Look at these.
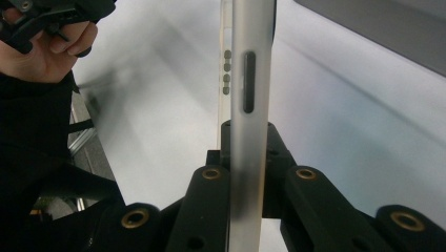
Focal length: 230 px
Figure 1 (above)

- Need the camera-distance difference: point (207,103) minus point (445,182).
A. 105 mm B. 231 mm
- A. 105 mm
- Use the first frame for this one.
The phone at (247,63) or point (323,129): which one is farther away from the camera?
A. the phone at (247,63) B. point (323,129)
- B. point (323,129)
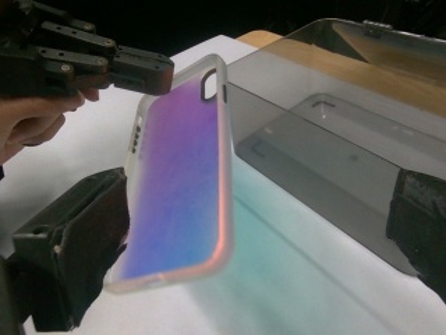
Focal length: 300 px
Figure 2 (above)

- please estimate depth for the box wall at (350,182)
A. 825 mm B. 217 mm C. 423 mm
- B. 217 mm
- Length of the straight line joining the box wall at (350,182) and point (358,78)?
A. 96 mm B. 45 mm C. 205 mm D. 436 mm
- C. 205 mm
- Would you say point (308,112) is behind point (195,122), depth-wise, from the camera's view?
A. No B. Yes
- B. Yes
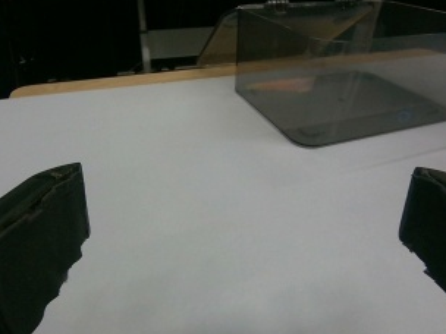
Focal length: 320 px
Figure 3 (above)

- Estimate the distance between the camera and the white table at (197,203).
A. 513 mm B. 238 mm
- B. 238 mm
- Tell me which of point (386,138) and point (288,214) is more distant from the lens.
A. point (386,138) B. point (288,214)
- A. point (386,138)
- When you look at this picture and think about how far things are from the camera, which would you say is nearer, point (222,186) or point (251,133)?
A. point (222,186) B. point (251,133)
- A. point (222,186)
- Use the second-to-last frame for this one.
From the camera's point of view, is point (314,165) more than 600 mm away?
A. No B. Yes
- A. No
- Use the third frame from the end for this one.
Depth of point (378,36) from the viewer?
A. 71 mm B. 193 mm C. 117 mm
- B. 193 mm
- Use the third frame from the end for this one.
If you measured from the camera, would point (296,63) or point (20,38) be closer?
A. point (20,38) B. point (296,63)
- A. point (20,38)
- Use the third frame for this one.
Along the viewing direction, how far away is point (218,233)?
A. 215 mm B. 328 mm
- A. 215 mm
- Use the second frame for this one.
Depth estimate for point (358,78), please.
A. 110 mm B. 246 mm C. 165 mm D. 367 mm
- D. 367 mm
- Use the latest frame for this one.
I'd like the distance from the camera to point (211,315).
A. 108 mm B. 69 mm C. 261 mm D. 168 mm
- D. 168 mm
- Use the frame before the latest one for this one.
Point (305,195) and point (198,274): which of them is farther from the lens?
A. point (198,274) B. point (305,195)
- B. point (305,195)
